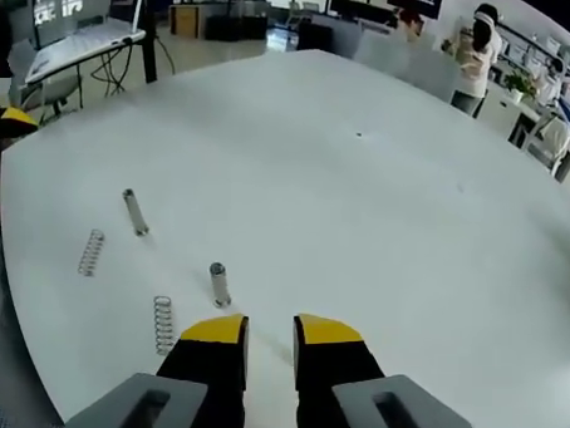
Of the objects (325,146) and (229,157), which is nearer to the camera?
(229,157)

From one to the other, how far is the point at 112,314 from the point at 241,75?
0.637 meters

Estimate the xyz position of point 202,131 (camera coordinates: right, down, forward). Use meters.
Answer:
(-0.136, -0.138, 0.415)

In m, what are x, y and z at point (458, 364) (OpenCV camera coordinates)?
(0.183, 0.157, 0.200)

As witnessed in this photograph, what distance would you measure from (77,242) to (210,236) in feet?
0.523

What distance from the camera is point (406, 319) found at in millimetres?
235

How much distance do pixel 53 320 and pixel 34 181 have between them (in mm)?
255

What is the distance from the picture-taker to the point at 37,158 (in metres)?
0.314

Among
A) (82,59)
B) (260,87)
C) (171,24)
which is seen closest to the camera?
(82,59)

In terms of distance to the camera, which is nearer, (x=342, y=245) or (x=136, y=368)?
(x=136, y=368)

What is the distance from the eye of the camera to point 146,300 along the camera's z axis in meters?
0.212

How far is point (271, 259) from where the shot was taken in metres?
0.267

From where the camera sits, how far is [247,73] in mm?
655

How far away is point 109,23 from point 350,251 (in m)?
0.803

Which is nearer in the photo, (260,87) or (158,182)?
(158,182)

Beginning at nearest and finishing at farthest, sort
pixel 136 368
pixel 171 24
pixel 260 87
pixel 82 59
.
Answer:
pixel 136 368 → pixel 82 59 → pixel 260 87 → pixel 171 24

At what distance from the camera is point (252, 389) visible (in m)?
0.177

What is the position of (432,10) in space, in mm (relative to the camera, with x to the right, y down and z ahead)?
(1746, -2238, 2007)

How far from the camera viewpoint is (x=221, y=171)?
348 mm

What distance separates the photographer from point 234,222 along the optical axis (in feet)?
0.958

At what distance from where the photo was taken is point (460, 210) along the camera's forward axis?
0.370m

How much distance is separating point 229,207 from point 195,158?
110 mm

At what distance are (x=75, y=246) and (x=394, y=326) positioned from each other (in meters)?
0.346
